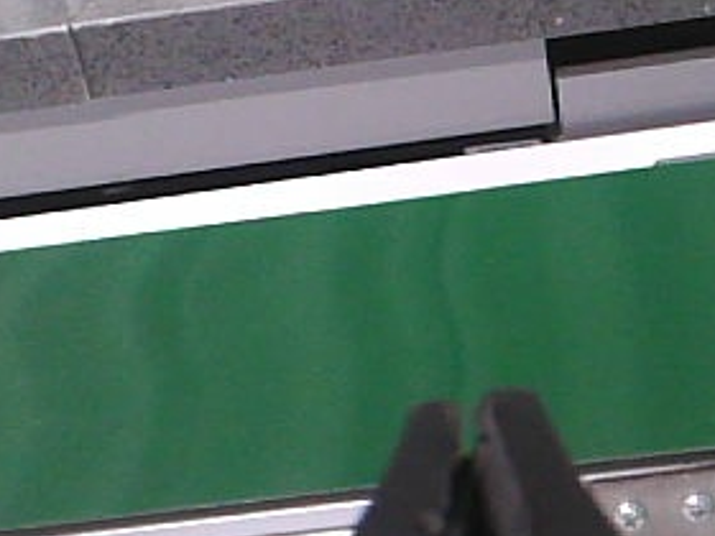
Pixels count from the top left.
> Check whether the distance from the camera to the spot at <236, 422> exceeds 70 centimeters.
No
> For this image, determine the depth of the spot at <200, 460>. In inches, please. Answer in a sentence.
The distance from the camera to the spot at <200, 460> is 13.2 inches.
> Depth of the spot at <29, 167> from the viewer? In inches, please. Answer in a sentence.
The spot at <29, 167> appears at a camera distance of 25.6 inches.
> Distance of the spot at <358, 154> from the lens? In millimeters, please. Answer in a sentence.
From the lens, the spot at <358, 154> is about 638 millimeters away.
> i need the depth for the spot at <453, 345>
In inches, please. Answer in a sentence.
The spot at <453, 345> has a depth from the camera of 14.0 inches.
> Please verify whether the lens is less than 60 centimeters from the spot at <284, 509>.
Yes
